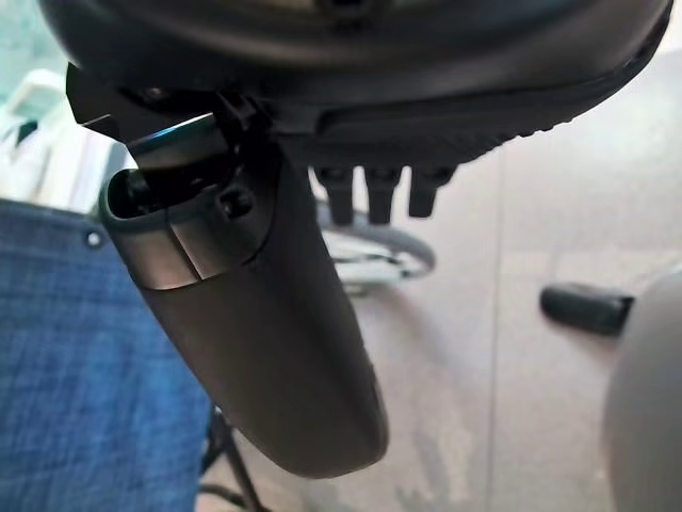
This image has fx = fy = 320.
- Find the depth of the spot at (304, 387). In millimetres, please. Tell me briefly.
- 80mm.
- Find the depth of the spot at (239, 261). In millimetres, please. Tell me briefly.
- 65mm.
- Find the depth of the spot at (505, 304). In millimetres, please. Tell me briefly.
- 537mm.
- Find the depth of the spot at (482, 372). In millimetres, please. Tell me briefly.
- 566mm.
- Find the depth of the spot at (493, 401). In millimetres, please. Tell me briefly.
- 555mm.
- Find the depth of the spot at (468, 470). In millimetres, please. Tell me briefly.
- 571mm.
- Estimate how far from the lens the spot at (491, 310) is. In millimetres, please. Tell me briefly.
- 550mm.
